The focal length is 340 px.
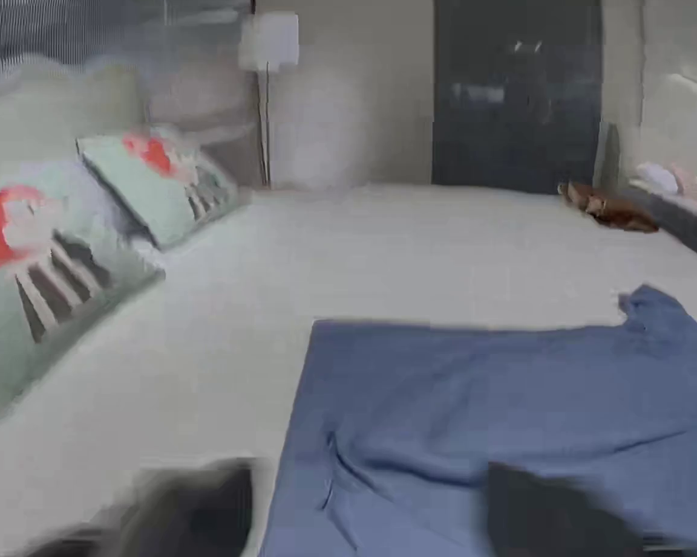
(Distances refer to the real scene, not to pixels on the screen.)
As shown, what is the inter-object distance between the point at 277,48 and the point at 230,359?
6.543ft

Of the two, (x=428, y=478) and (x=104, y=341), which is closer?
(x=428, y=478)

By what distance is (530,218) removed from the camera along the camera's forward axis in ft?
2.797

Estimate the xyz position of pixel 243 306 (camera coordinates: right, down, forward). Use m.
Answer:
(-0.156, 0.040, 0.497)

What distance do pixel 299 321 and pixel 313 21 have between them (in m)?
2.729

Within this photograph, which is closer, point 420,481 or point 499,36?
point 420,481

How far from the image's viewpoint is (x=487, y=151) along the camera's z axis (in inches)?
99.72

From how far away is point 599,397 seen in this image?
28.3cm

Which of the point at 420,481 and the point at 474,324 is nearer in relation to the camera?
the point at 420,481

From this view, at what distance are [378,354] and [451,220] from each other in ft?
1.808

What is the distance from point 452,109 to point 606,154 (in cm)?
141.7

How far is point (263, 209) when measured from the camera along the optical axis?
3.306 feet

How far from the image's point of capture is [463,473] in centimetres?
23.2

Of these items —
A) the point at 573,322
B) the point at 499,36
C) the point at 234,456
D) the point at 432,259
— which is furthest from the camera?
the point at 499,36

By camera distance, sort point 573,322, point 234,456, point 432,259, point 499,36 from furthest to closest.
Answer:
point 499,36 > point 432,259 > point 573,322 > point 234,456

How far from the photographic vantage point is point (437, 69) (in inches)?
90.43

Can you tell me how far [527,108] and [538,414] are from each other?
2.821m

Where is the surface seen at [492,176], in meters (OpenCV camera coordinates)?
(1.173, -0.872, 2.619)

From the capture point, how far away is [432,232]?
74.8cm

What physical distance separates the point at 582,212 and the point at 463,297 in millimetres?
793

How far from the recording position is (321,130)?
258.4cm

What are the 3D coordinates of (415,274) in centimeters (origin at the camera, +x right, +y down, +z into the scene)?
(11.1, -0.7, 56.0)

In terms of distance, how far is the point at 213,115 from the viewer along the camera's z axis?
1899 mm
